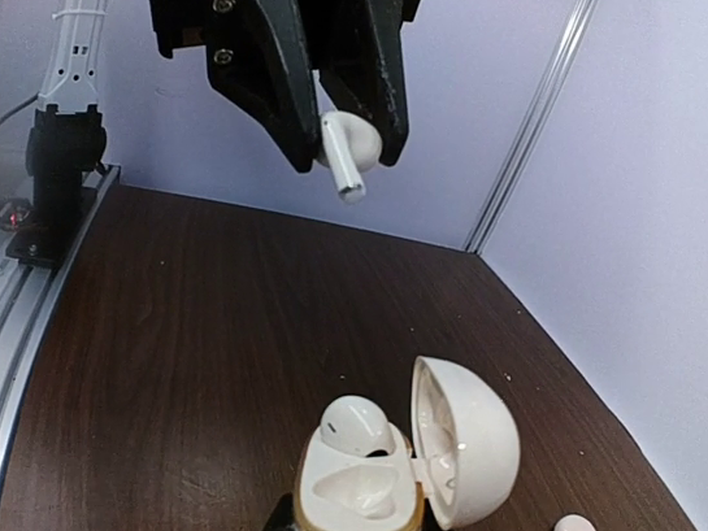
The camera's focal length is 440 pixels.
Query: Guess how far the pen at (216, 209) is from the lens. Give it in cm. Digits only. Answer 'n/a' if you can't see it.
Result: n/a
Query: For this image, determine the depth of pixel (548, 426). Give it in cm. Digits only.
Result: 47
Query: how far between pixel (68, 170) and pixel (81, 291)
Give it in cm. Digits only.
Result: 14
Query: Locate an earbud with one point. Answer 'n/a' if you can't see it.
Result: (347, 139)
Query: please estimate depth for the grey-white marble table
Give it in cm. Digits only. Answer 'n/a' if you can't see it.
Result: n/a
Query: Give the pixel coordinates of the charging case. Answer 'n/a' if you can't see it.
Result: (363, 503)
